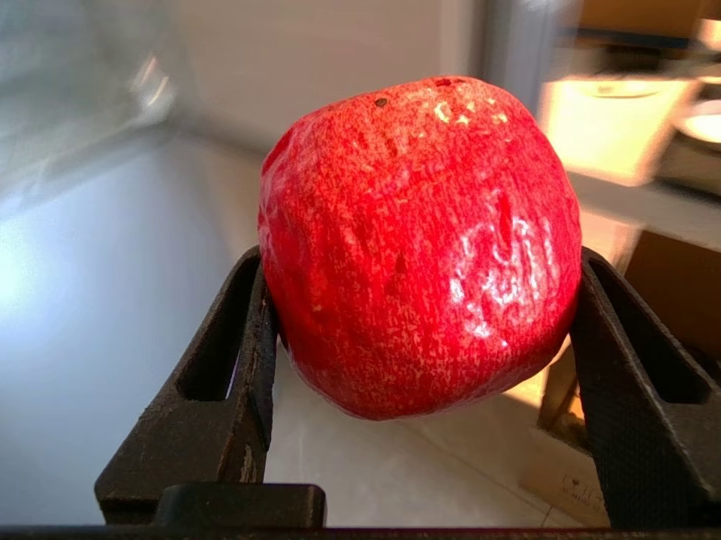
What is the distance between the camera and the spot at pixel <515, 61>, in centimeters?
34.1 centimeters

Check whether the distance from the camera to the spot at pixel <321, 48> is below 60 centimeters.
yes

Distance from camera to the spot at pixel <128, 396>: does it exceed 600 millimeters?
yes

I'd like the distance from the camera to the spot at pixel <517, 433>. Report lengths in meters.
1.111 meters

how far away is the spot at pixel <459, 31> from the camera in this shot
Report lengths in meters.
0.345 meters

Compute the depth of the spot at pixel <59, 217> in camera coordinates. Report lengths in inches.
26.2 inches

